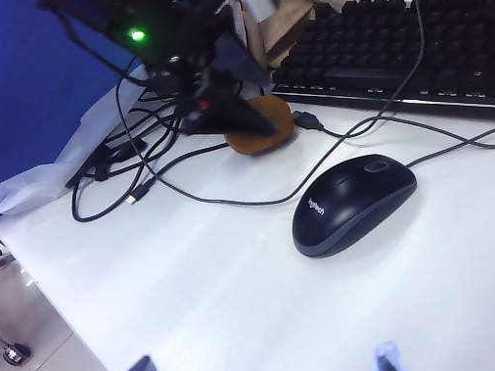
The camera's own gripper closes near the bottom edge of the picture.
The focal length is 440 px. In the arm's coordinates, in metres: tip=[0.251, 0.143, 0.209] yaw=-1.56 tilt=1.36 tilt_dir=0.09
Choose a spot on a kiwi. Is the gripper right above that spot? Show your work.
Kiwi: at (267, 114)
Spot straight below the gripper: below the picture
Error right in the picture ≈ -0.088 m
Error up in the picture ≈ 0.320 m
Picture right, in the arm's axes = (cos(yaw), sin(yaw)) = (cos(-1.56), sin(-1.56)) = (0.011, -1.000)
Picture up, in the arm's axes = (-sin(yaw), cos(yaw)) = (1.000, 0.011)
Move = error right × picture right + error up × picture up = -0.088 × (0.011, -1.000) + 0.320 × (1.000, 0.011) = (0.319, 0.092) m
Goal = tip + move = (0.251, 0.143) + (0.319, 0.092) = (0.570, 0.235) m
Distance to move = √(0.319² + 0.092²) = 0.332 m
Lined up (within 0.02 m)? 0.332 ≥ 0.02, so no
